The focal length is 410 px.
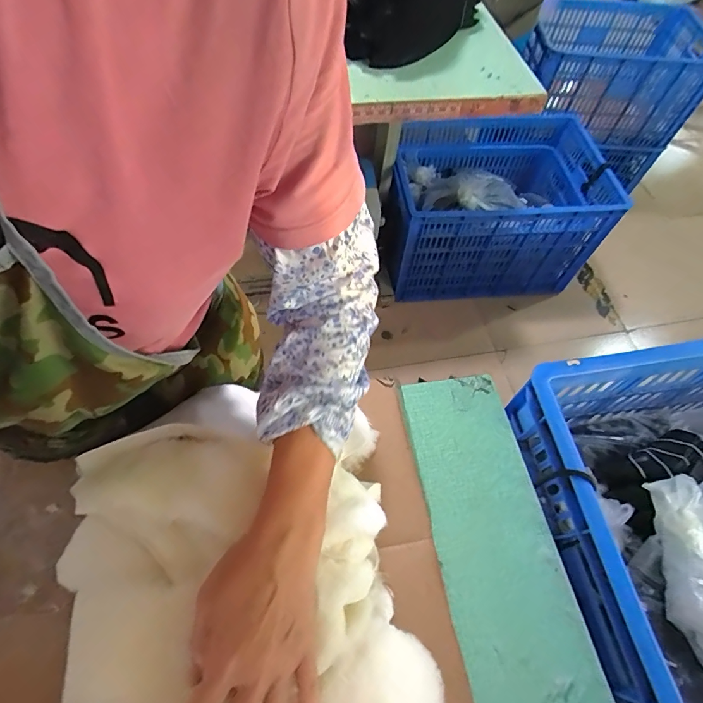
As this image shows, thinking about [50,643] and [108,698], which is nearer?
[108,698]

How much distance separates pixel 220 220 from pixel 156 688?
0.31 meters

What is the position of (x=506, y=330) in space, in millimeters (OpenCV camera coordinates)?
(546, -75, 1462)

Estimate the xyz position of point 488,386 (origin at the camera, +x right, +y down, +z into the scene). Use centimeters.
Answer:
(17.2, 4.4, 52.1)

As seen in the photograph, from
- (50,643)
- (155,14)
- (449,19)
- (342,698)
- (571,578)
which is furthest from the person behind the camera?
(449,19)

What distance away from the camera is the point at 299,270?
291 millimetres

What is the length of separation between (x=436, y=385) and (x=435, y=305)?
107.3 cm

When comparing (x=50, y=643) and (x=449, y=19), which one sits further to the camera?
(x=449, y=19)

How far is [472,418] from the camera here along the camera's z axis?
1.632 ft

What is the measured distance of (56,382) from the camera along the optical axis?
0.788 ft

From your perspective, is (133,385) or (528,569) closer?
(133,385)

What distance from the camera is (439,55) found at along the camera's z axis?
90.8 cm

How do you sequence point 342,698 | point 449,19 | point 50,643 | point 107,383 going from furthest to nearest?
point 449,19
point 50,643
point 342,698
point 107,383

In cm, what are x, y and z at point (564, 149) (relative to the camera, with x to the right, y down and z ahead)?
(72.9, -69.0, 141.4)

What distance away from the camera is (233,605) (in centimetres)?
26.7

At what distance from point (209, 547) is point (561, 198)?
1.52m

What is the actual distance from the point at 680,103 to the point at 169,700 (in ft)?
7.32

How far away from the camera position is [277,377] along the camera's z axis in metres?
0.33

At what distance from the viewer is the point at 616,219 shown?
1.22m

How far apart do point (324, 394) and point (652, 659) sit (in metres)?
0.34

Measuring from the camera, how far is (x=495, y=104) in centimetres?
82.8

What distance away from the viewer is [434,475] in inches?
18.24

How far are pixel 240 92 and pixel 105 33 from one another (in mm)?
48
